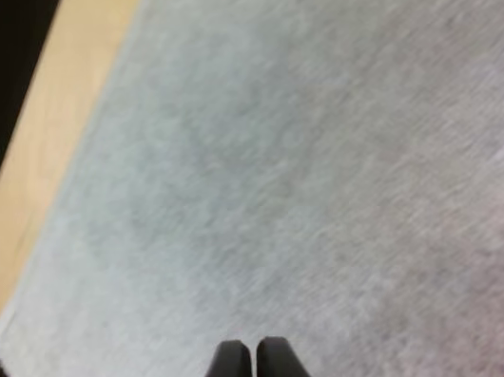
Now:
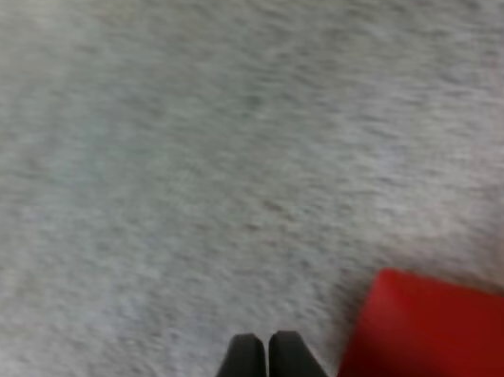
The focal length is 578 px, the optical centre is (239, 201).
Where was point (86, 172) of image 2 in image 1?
[351, 180]
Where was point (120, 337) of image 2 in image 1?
[368, 319]
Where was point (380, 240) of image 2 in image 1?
out of view
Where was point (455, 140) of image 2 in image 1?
out of view
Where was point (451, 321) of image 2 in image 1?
out of view
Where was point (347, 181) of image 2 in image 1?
out of view
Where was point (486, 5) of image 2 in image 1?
out of view
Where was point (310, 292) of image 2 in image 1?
out of view
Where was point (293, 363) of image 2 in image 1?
on the gripper
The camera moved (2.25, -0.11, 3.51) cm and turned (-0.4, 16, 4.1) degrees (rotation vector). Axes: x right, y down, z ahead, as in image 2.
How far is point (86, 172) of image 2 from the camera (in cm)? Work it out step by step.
Same point in image 1: (351, 180)
Lens distortion: small
Without the rotation = (351, 180) rotated by (0.4, -16, -4.1) degrees = (186, 174)
Parallax in x = 186 − 86 = 100 px
Pixels from centre = 186 − 239 = -53 px
Depth = (focal length × move right − pixels from centre × move ahead) ÷ parallax = (578 × 2.25 − (-53) × 3.51) ÷ 100 = (1300.5 − (-186.03)) ÷ 100 = 1486.53 ÷ 100 = 14.9 cm
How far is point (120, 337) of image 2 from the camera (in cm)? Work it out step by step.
Same point in image 1: (368, 319)
Lens distortion: small
Without the rotation = (368, 319) rotated by (0.4, -16, -4.1) degrees = (212, 308)
Parallax in x = 212 − 120 = 92 px
Pixels from centre = 212 − 239 = -27 px
Depth = (focal length × move right − pixels from centre × move ahead) ÷ parallax = (578 × 2.25 − (-27) × 3.51) ÷ 92 = (1300.5 − (-94.77)) ÷ 92 = 1395.27 ÷ 92 = 15.2 cm
